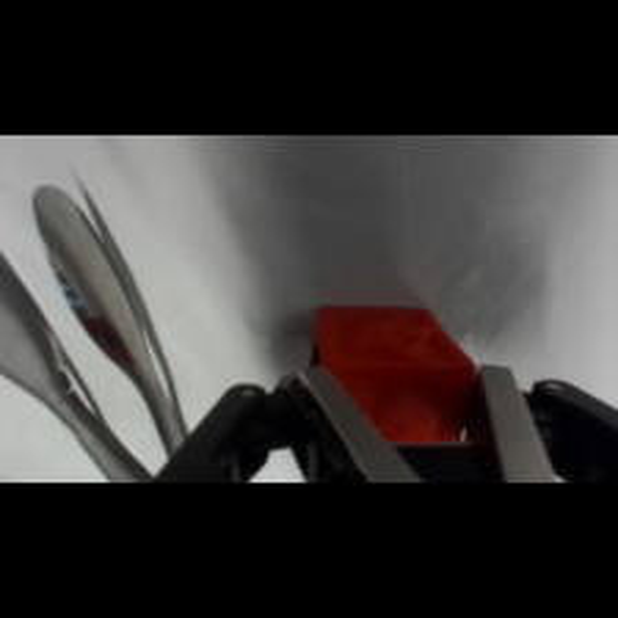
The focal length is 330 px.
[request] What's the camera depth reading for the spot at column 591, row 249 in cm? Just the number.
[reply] 14.1
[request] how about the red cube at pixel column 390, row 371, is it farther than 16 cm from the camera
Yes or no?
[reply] No.
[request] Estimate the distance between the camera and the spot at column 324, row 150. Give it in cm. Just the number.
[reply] 12.8
